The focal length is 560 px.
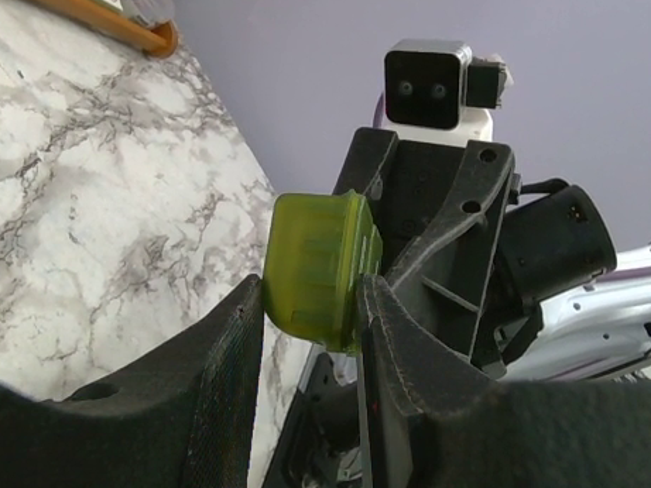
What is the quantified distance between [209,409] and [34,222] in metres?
0.339

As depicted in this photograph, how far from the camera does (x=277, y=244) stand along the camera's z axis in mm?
141

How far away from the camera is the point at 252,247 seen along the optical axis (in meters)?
0.633

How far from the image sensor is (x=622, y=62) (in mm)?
688

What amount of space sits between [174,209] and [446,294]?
0.361 m

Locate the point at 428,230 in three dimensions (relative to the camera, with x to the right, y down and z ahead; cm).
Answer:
(3.9, -0.5, 21.1)

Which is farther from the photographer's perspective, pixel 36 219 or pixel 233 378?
pixel 36 219

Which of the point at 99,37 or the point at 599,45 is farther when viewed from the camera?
the point at 599,45

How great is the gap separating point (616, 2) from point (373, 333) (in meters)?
0.735

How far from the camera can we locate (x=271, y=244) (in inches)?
5.58

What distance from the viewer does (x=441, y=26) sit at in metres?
0.703

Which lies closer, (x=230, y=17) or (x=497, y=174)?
(x=497, y=174)

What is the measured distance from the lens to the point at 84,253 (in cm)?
39.2

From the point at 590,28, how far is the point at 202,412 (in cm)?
76.0

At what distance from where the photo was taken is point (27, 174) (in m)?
0.377

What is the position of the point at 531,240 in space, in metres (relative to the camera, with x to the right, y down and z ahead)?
(0.115, -0.002, 0.307)

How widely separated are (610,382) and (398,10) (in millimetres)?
743

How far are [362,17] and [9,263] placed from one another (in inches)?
21.41

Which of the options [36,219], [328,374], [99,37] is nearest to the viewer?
[36,219]

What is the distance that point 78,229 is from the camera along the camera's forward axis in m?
0.397

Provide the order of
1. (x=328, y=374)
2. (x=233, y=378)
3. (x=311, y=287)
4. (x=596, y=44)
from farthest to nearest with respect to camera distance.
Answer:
(x=596, y=44) > (x=328, y=374) > (x=311, y=287) > (x=233, y=378)

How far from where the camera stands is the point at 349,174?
0.253m

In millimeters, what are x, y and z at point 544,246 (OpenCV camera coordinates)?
(122, 1, 305)
